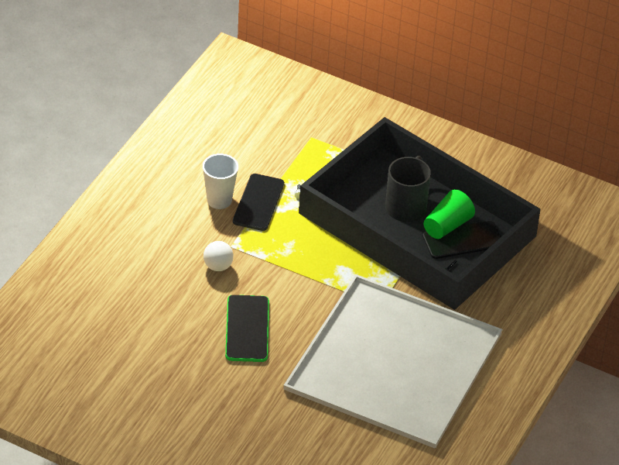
Question: please estimate depth for the tray at x=394, y=360
Answer: 483 centimeters

Question: Checking: how far is the mug at x=408, y=188 from my camera right now?
Answer: 502 centimeters

Question: So how far away from us is the point at x=29, y=232 in this picture?
Answer: 591 centimeters

Question: Quick one: depth of the point at x=254, y=311?
Answer: 490 centimeters

Question: what depth is the phone at x=463, y=239 at
Answer: 505 centimeters

Question: In this picture, how far from the camera is the point at x=372, y=322?
Answer: 489 centimeters

Question: Under 900 centimeters from the camera, the point at x=491, y=242? Write 1 for yes and 0 for no.
Answer: 1

